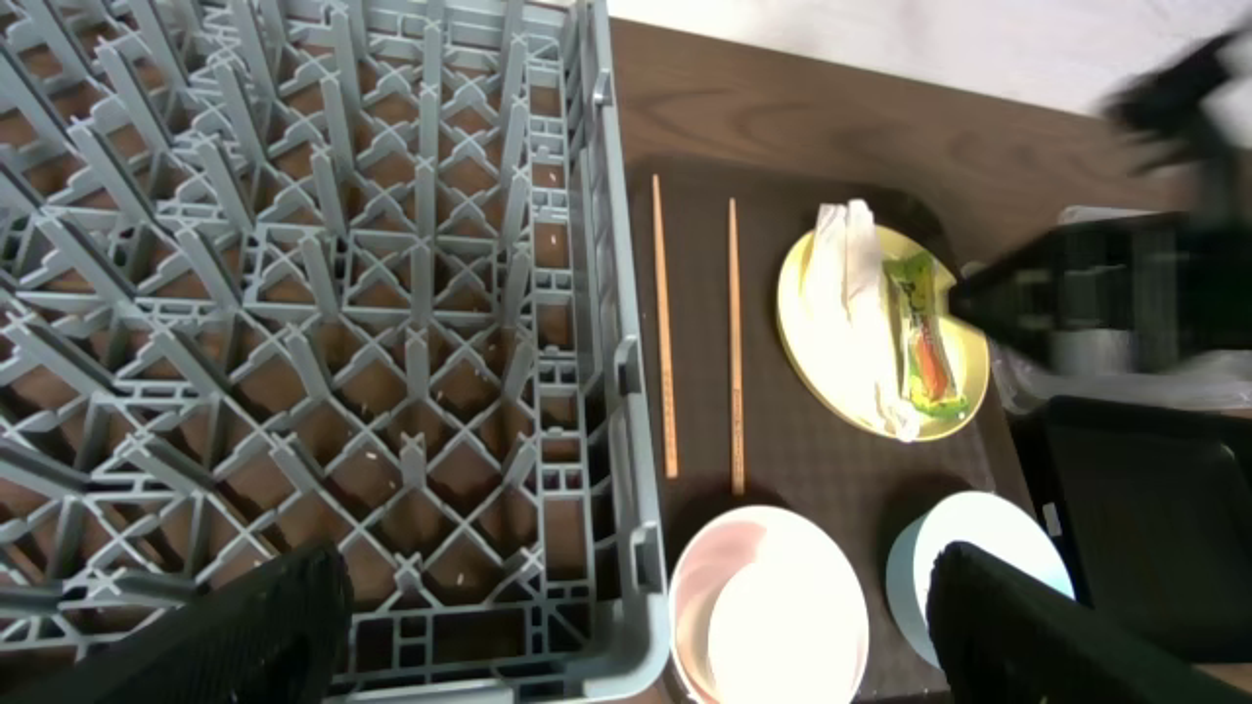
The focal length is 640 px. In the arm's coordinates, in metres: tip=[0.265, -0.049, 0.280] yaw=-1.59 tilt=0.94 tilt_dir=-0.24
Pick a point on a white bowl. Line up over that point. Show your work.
White bowl: at (981, 519)
Where the gripper would land: (476, 635)
Error right in the image ~ 0.317 m
Error up in the image ~ 0.075 m
Image right, in the arm's axes = (cos(yaw), sin(yaw)) = (cos(-1.59), sin(-1.59)) = (-0.019, -1.000)
Image up, in the arm's axes = (-sin(yaw), cos(yaw)) = (1.000, -0.019)
Move = error right * image right + error up * image up = 0.317 * (-0.019, -1.000) + 0.075 * (1.000, -0.019) = (0.069, -0.318) m
Goal = tip + move = (0.265, -0.049) + (0.069, -0.318) = (0.334, -0.367) m
Length of the move = sqrt(0.069**2 + (-0.318)**2) = 0.325 m
Lined up already (within 0.02 m)? 0.325 >= 0.02, so no
